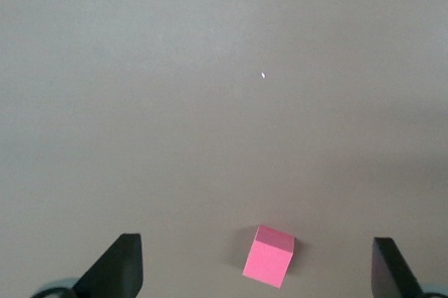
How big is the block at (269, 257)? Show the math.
Physical span ≈ 7.8 cm
Endpoints: (261, 281), (278, 231)
Span in the image = √((278 − 261)² + (281 − 231)²) = 53 px
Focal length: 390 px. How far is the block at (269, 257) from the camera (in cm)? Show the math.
Depth = focal length × physical span ÷ span in the image = 390 × 7.8 ÷ 53 = 57.4 cm
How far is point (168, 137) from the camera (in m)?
0.628
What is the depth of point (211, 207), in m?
0.639
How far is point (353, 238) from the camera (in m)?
0.634
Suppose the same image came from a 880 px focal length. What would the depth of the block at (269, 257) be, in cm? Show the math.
Depth = focal length × physical span ÷ span in the image = 880 × 7.8 ÷ 53 = 129.5 cm
